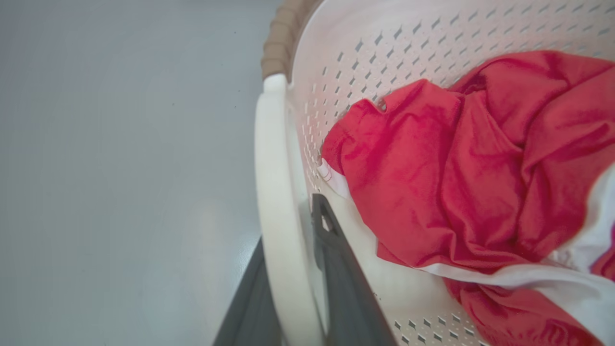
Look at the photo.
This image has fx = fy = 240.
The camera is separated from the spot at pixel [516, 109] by 6.5 inches.
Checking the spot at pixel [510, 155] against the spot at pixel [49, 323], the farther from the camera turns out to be the spot at pixel [49, 323].
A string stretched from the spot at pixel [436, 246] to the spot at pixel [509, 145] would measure 3.6 inches.
